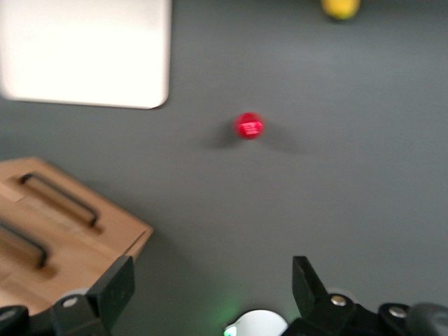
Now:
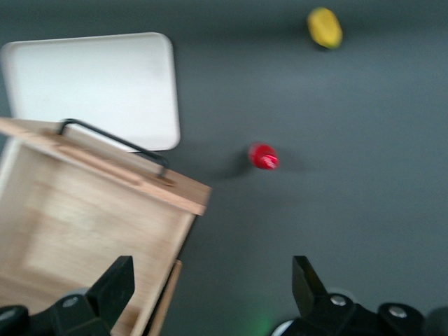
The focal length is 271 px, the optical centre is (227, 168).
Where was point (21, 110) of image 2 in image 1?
[6, 47]
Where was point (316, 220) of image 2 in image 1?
[300, 206]
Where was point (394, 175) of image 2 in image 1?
[392, 170]
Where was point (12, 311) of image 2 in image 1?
on the gripper
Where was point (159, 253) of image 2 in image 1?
moved
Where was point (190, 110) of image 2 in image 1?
[182, 69]
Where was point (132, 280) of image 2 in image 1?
on the gripper
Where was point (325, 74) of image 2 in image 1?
[332, 48]
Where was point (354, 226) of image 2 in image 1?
[341, 219]
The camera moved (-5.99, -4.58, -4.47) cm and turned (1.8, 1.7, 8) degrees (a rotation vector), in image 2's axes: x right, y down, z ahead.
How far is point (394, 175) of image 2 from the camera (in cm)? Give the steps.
In image 1: (392, 170)
Lens distortion: small
Corrected for the turn = (392, 170) rotated by (-1.8, -1.7, -8) degrees = (380, 156)
Parallax in y = 156 − 175 = -19 px
Pixels from centre = 156 − 168 = -12 px
Depth = (focal length × move down − pixels from centre × move ahead) / parallax = (271 × (-4.58) − (-12) × (-4.47)) / (-19) = (-1241.18 − 53.64) / (-19) = -1294.82 / (-19) = 68.1 cm
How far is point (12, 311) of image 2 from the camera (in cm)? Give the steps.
In image 1: it moves with the camera, so can't triangulate
Estimated depth ≈ 9.3 cm
